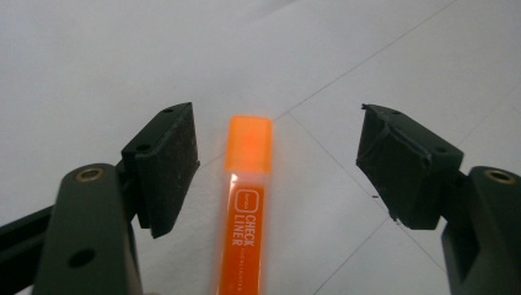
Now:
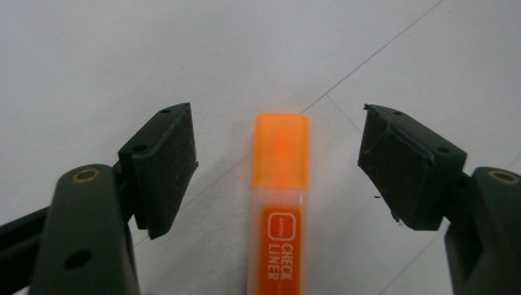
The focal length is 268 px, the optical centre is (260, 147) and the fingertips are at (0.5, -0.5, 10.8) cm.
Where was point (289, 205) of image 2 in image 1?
[254, 185]
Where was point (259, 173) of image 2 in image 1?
[231, 160]
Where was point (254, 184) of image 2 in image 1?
[226, 169]
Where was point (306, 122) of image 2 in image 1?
[270, 125]
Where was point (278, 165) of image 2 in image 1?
[246, 155]
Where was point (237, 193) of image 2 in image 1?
[211, 183]
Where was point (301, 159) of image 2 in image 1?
[265, 150]
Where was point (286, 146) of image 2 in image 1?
[253, 141]
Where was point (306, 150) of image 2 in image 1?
[270, 145]
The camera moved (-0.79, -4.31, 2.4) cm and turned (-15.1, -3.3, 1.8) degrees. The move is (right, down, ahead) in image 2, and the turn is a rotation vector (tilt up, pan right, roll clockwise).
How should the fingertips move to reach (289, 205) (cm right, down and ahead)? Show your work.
In image 1: (254, 185)
Lens distortion: small
With the camera's turn undone = (254, 185) rotated by (15.1, 3.3, -1.8) degrees = (270, 114)
Parallax in y = 114 - 205 = -91 px
Pixels from centre = 114 - 147 = -33 px
Depth = (focal length · move down - pixels from centre · move ahead) / parallax = (268 · (-4.31) - (-33) · 2.4) / (-91) = (-1155.08 - (-79.2)) / (-91) = -1075.88 / (-91) = 11.8 cm
Right of the camera = (x - centre x) · depth / focal length = (289 - 260) · 11.8 / 268 = 1.3 cm
Down from the camera = (y - centre y) · depth / focal length = (205 - 147) · 11.8 / 268 = 2.6 cm
Offset = (right, down, depth) - fingertips = (1.3, 2.6, 11.8) - (0.5, -0.5, 10.8) = (0.8, 3.1, 1.0) cm
Between the fingers? no
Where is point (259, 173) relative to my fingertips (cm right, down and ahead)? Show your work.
In image 1: (231, 160)
Lens distortion: small
With the camera's turn undone = (231, 160) rotated by (15.1, 3.3, -1.8) degrees = (245, 89)
Parallax in y = 89 - 173 = -84 px
Pixels from centre = 89 - 147 = -58 px
Depth = (focal length · move down - pixels from centre · move ahead) / parallax = (268 · (-4.31) - (-58) · 2.4) / (-84) = (-1155.08 - (-139.2)) / (-84) = -1015.88 / (-84) = 12.1 cm
Right of the camera = (x - centre x) · depth / focal length = (259 - 260) · 12.1 / 268 = 0.0 cm
Down from the camera = (y - centre y) · depth / focal length = (173 - 147) · 12.1 / 268 = 1.2 cm
Offset = (right, down, depth) - fingertips = (0.0, 1.2, 12.1) - (0.5, -0.5, 10.8) = (-0.5, 1.7, 1.3) cm
Between the fingers? no
